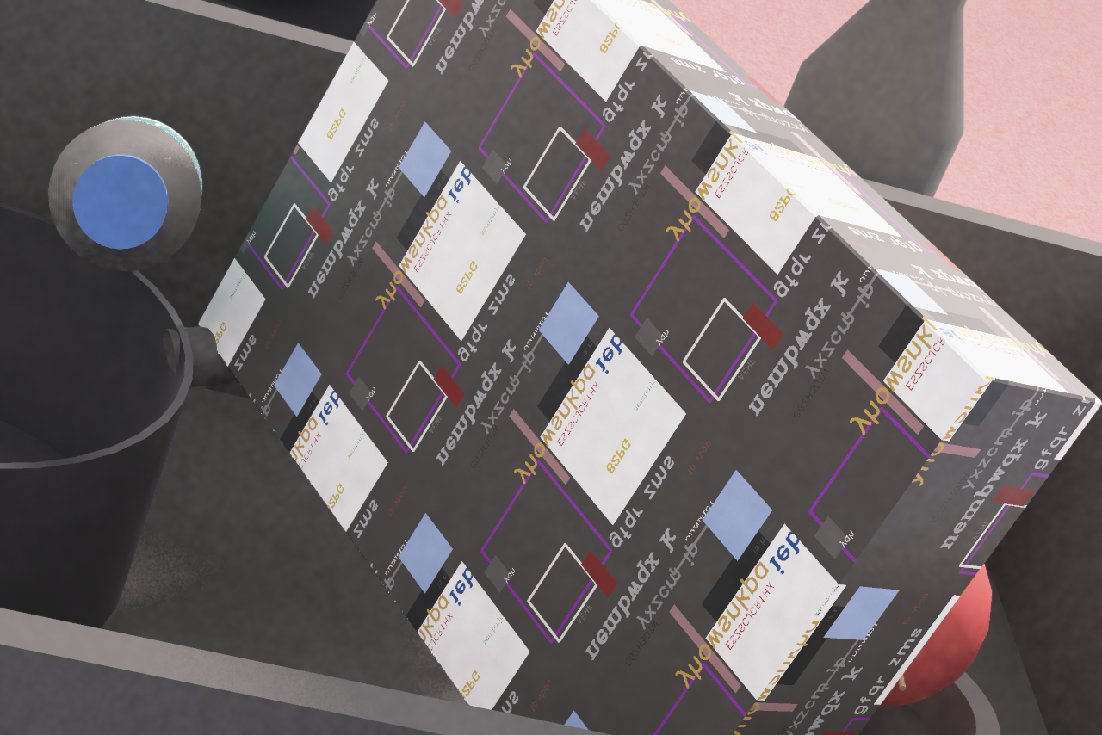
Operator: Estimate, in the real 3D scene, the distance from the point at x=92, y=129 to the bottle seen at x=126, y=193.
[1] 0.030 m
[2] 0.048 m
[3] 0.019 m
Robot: 2
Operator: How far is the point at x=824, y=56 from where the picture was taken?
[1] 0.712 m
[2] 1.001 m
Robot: 2
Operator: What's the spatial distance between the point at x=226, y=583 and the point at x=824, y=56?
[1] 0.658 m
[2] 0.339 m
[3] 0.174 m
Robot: 2
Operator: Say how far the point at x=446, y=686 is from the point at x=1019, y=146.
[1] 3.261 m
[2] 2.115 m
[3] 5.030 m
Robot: 1
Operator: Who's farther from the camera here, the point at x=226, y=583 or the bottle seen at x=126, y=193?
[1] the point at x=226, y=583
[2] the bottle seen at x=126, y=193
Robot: 1
